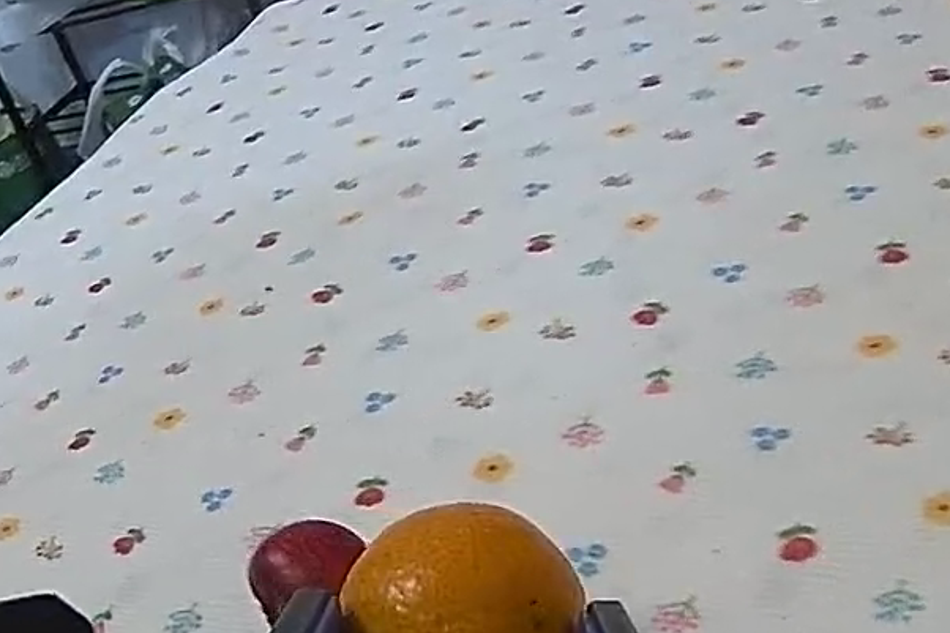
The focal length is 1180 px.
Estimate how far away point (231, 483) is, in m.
0.257
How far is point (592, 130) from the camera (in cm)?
34.1
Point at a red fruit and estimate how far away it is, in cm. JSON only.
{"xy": [305, 554], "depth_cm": 19.0}
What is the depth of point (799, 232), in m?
0.269
